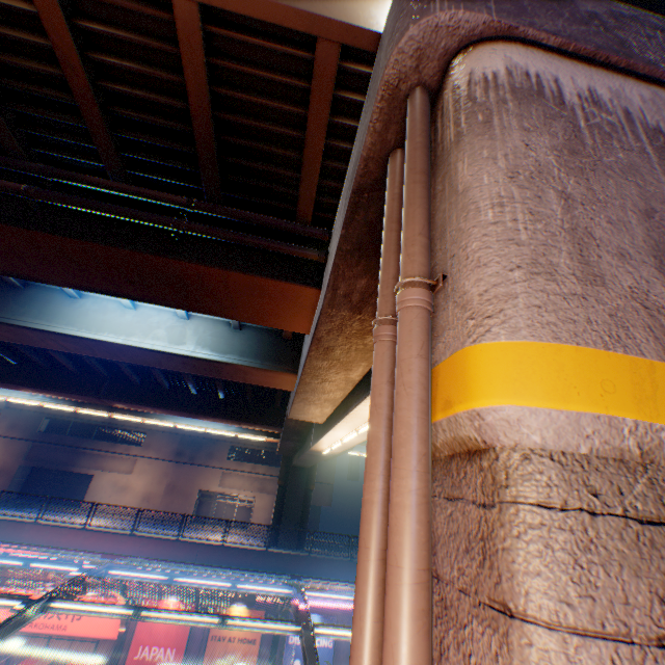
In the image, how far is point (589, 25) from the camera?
304 centimetres

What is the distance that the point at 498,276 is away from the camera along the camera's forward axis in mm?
1787

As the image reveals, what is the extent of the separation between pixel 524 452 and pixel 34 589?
973 inches

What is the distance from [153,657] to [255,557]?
19.6 feet

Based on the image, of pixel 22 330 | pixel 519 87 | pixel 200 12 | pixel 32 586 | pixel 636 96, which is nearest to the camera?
pixel 519 87

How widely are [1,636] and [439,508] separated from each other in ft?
37.3

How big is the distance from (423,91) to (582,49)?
1.31 m

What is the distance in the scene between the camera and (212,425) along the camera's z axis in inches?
1007

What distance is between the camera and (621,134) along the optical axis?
2473 millimetres

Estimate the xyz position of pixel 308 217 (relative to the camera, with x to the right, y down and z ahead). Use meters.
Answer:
(-0.48, -2.24, 6.49)

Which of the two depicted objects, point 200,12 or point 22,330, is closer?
point 200,12

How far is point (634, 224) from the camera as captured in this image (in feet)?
6.67

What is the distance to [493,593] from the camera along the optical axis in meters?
1.35

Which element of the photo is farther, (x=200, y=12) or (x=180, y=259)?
(x=180, y=259)

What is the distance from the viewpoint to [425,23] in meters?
2.76

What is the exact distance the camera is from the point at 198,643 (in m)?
16.8

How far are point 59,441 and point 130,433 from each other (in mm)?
6831

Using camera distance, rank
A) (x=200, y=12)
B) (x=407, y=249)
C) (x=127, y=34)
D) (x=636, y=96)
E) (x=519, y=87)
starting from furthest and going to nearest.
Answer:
1. (x=127, y=34)
2. (x=200, y=12)
3. (x=636, y=96)
4. (x=519, y=87)
5. (x=407, y=249)

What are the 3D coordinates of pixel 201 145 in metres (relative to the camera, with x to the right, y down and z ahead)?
(-2.16, -3.07, 5.48)

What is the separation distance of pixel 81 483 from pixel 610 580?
49.2 metres

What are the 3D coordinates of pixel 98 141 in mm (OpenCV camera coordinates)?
(-3958, -3221, 5617)

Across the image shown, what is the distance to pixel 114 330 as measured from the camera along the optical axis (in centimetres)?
1077

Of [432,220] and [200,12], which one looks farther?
[200,12]
